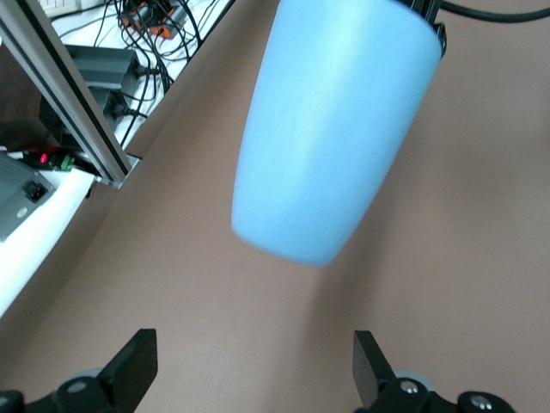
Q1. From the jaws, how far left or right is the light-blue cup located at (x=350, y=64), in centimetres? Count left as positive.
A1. -4.0

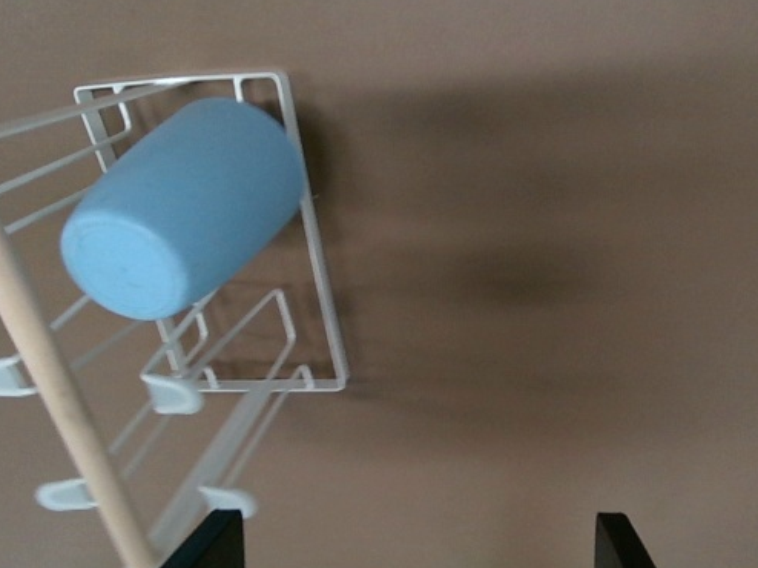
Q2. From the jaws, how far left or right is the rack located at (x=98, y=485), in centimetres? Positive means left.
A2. 16.3

